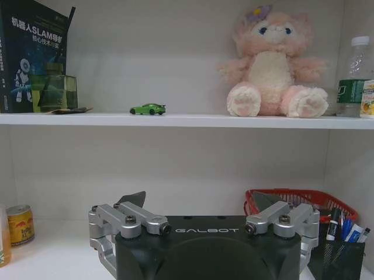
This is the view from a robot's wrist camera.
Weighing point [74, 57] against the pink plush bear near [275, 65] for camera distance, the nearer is the pink plush bear near [275, 65].
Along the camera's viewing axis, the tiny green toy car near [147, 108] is 19.3 inches out.
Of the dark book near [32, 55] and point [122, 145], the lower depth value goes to the dark book near [32, 55].
